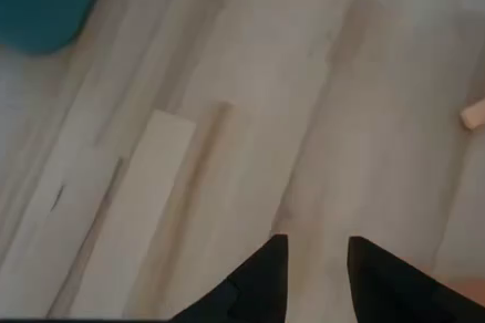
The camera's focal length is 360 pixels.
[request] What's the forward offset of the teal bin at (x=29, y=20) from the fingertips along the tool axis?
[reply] ~20.4 cm.
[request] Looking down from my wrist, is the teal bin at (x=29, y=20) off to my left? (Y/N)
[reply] Y.
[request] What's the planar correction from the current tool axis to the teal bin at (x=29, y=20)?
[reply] Left: 21.2 cm, up: 8.8 cm.
